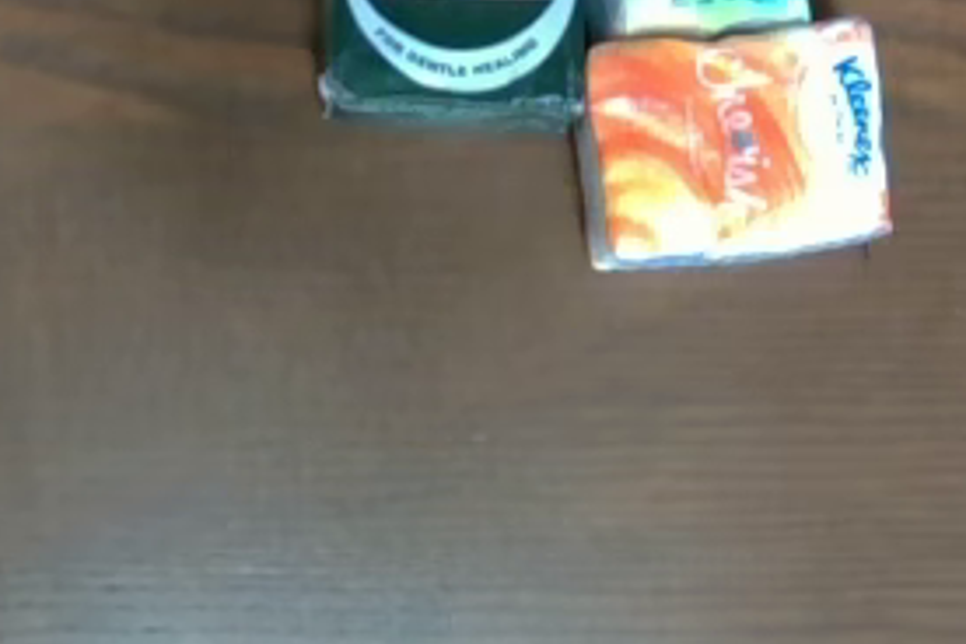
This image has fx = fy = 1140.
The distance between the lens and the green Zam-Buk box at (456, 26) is 270 mm.
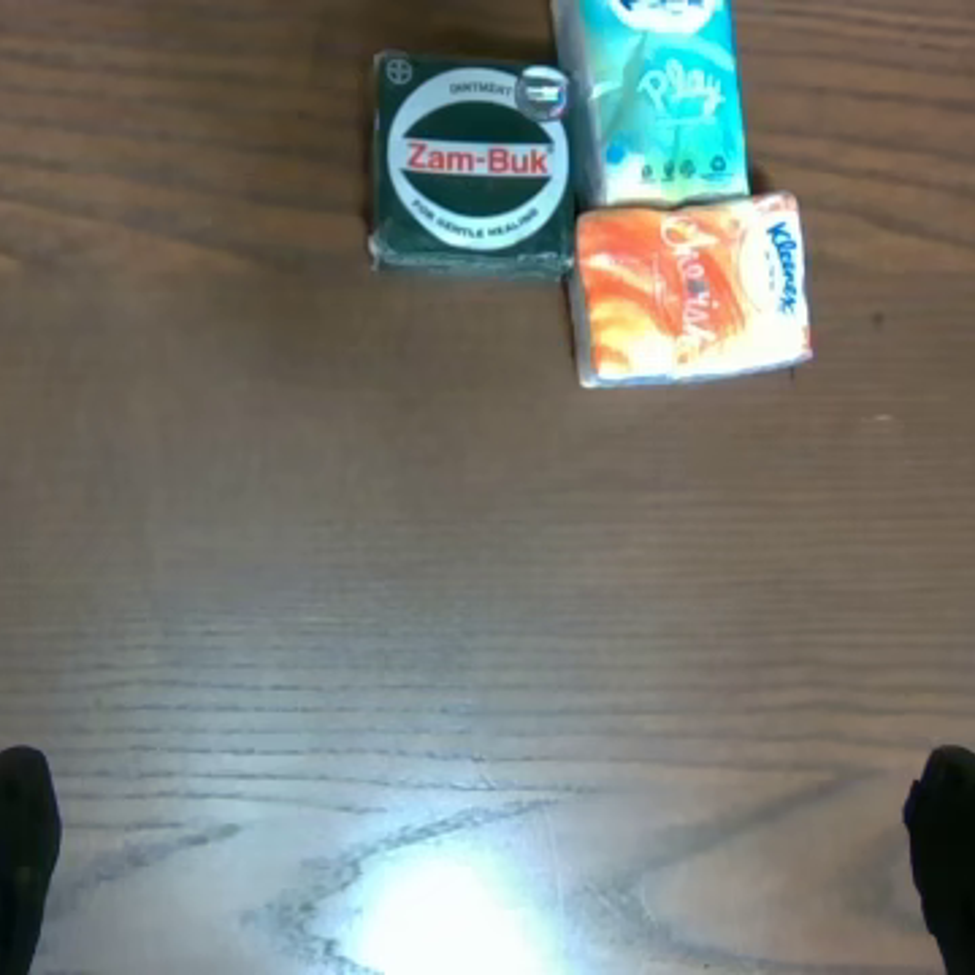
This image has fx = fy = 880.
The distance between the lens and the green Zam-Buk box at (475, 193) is 270 mm.
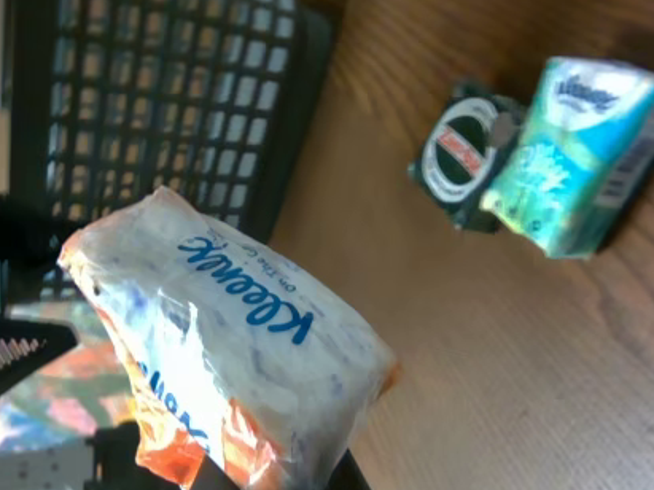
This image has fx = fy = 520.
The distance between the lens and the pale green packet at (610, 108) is 193 mm.
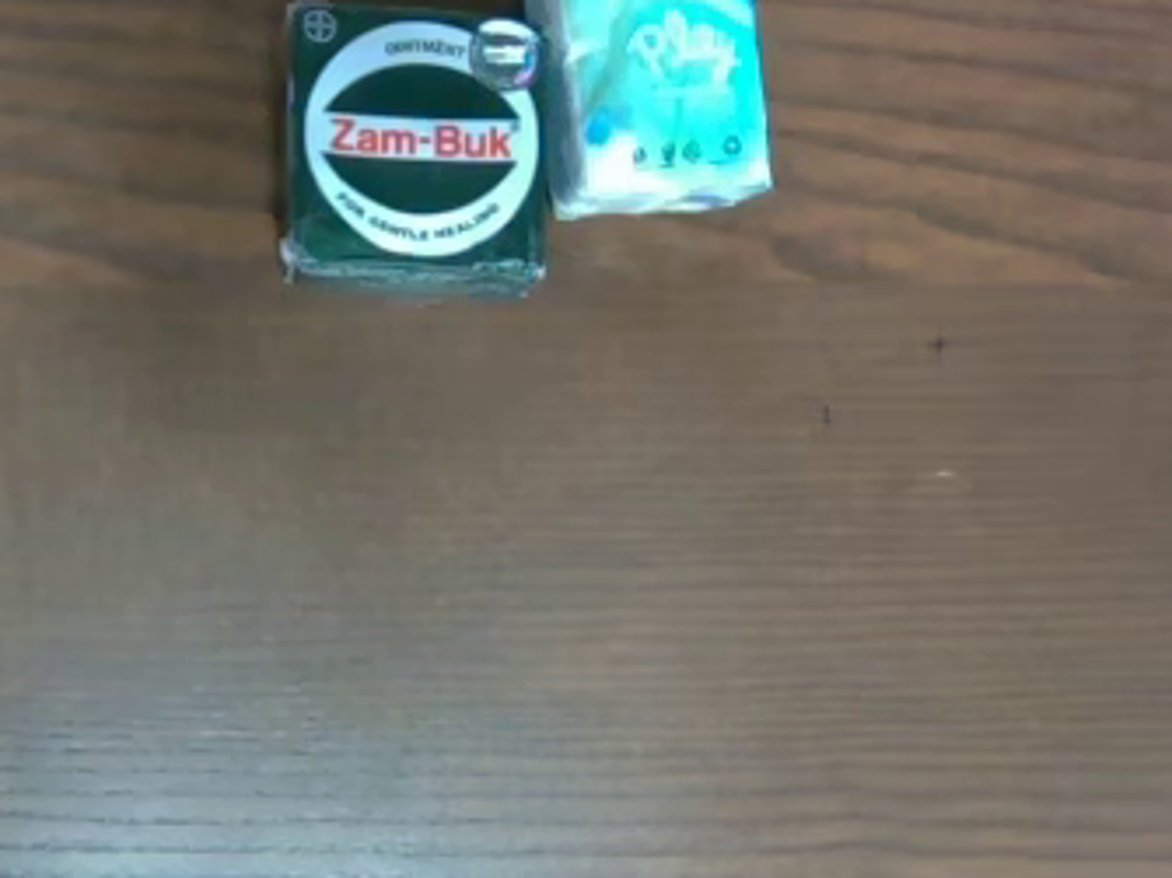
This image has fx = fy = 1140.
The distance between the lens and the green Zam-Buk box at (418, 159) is 270 mm.
